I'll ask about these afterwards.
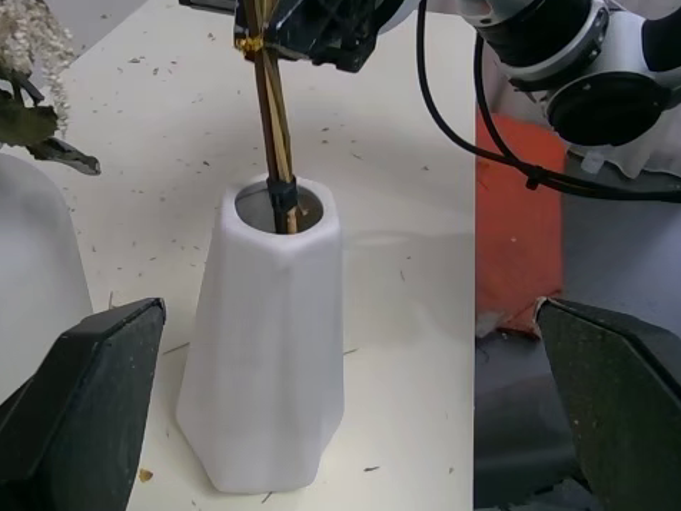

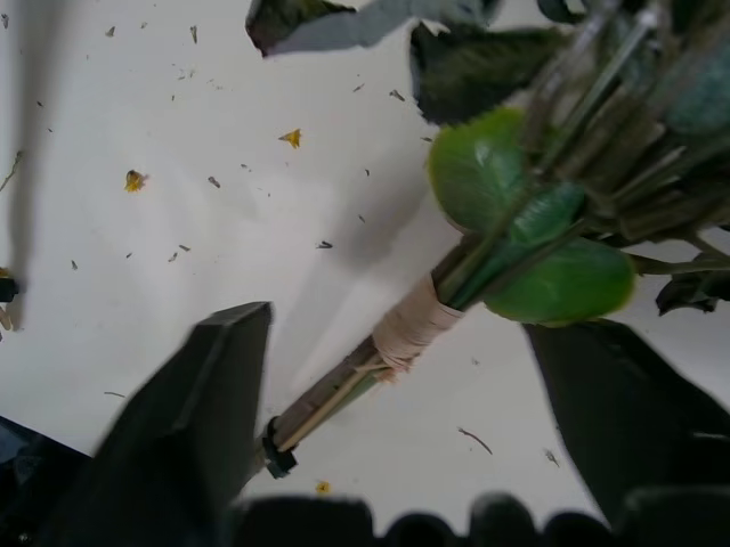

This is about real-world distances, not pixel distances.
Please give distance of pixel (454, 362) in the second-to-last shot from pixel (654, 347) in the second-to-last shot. The distance separating pixel (454, 362) in the second-to-last shot and pixel (654, 347) in the second-to-last shot is roughly 25.2 centimeters.
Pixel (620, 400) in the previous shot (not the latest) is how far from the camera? The photo places pixel (620, 400) in the previous shot (not the latest) at a depth of 8.1 centimeters.
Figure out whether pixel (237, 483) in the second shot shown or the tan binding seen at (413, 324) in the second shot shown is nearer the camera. The tan binding seen at (413, 324) in the second shot shown and pixel (237, 483) in the second shot shown differ in depth, and the closer of them is pixel (237, 483) in the second shot shown.
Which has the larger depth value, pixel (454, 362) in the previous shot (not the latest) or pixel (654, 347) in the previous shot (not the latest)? Of the two, pixel (454, 362) in the previous shot (not the latest) and pixel (654, 347) in the previous shot (not the latest), the farther is pixel (454, 362) in the previous shot (not the latest).
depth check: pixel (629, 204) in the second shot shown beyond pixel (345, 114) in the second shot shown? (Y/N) N.
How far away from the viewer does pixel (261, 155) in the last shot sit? The distance between the lens and pixel (261, 155) in the last shot is 12.8 centimeters.
